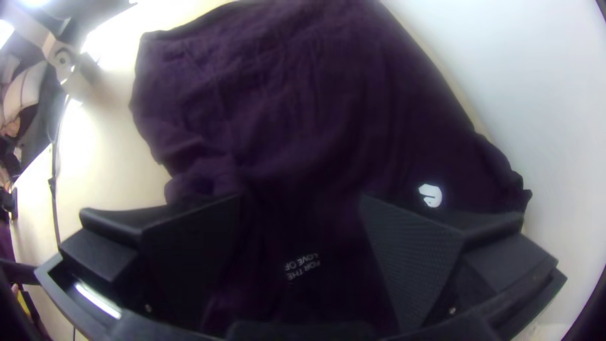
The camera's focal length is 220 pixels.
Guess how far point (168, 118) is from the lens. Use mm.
231 mm
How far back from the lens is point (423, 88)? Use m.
0.297 m
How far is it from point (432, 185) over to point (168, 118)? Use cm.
33.8 cm
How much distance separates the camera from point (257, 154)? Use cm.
22.5 cm
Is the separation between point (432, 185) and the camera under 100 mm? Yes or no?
no
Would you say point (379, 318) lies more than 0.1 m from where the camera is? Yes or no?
yes
